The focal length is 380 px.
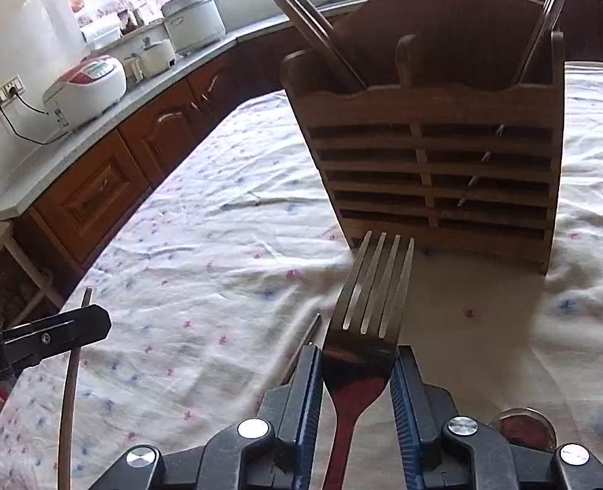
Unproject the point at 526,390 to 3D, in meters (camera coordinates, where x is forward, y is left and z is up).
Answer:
(0.147, -0.106, -0.070)

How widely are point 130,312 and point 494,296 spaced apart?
0.944ft

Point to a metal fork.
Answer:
(367, 304)

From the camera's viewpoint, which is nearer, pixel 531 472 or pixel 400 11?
pixel 531 472

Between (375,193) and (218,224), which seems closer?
(375,193)

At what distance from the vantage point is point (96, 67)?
42.30 inches

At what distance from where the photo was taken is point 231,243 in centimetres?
32.5

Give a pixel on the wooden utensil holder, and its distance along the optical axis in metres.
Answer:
(437,157), 0.184 metres

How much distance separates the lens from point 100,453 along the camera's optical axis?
0.205 meters

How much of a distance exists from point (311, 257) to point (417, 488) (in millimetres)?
215

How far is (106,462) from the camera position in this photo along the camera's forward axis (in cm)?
19.8

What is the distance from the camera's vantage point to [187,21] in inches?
57.44

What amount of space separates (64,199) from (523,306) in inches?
41.81

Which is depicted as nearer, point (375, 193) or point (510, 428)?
point (510, 428)

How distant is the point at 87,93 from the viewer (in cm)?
105.9

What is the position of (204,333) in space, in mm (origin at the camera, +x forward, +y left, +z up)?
(255, 69, -61)

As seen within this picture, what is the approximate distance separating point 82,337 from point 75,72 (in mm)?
1292

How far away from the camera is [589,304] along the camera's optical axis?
0.530 ft

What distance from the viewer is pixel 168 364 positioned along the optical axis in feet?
0.806

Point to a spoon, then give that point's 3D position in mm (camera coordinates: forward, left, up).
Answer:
(525, 429), at (121, -90, -77)
